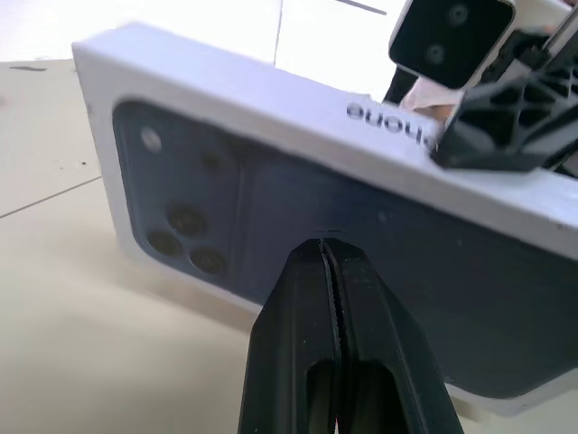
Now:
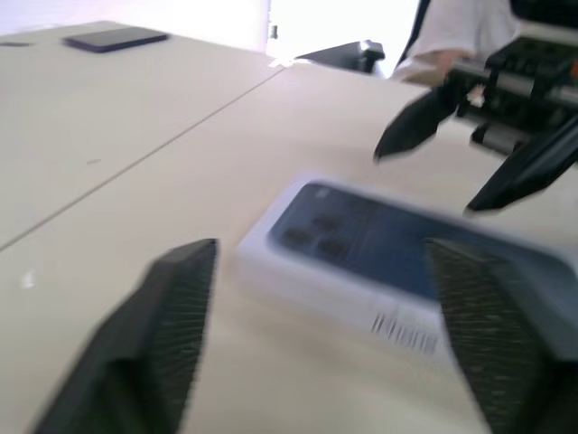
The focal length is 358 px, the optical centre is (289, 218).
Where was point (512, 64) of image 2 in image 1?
moved
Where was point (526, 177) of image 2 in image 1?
moved
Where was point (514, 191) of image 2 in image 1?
moved
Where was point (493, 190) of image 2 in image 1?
moved
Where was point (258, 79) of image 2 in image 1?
hidden
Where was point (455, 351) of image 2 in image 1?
on the gripper
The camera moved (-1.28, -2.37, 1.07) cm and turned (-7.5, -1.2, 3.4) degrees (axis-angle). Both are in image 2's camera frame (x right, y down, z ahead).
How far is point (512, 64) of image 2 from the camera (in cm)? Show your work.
Match in image 1: it moved, so can't triangulate
Estimated depth ≈ 18.1 cm
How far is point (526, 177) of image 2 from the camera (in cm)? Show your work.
Match in image 1: it moved, so can't triangulate
Estimated depth ≈ 16.7 cm
